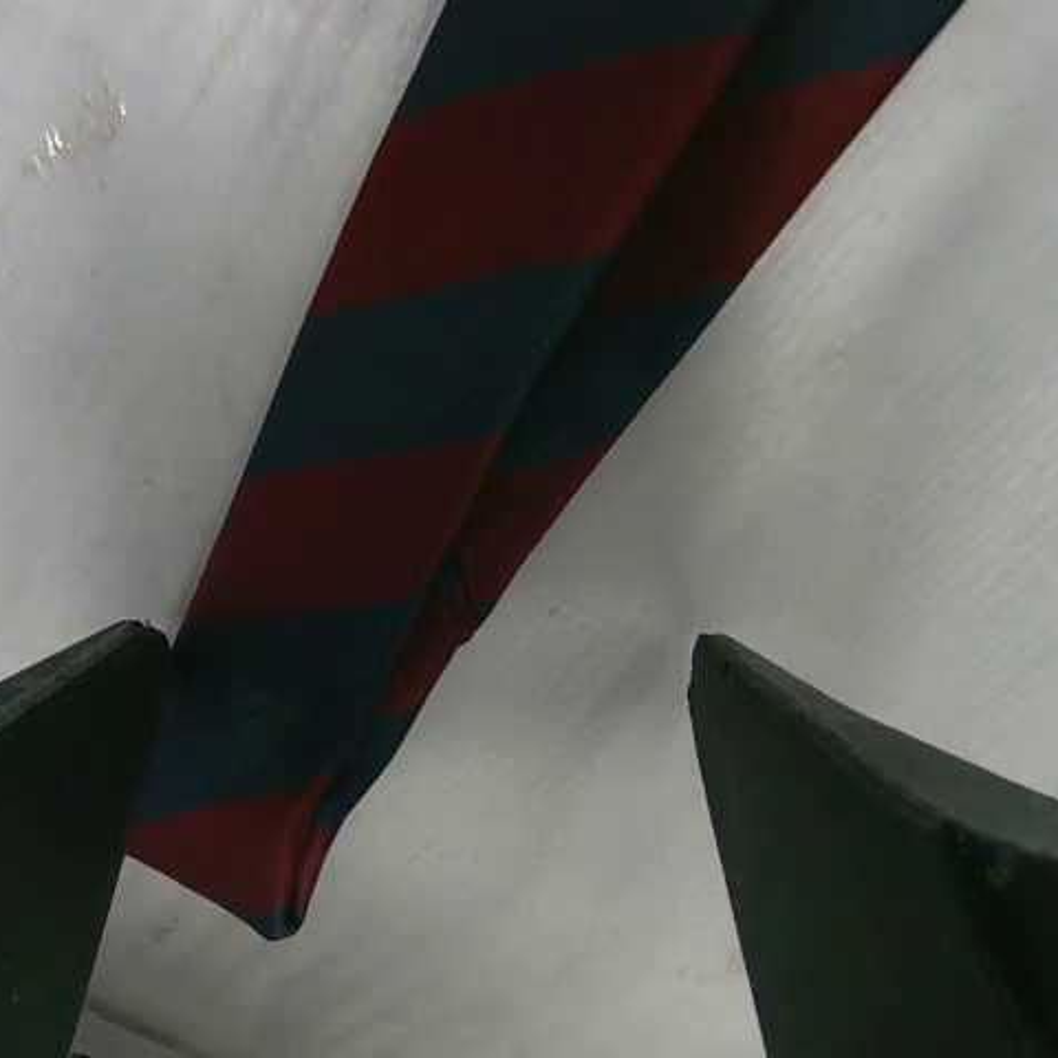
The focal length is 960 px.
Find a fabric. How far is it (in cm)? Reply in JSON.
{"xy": [613, 142], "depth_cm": 11.6}
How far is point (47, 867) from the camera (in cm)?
10.9
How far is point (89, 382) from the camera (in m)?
0.139
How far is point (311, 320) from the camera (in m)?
0.132
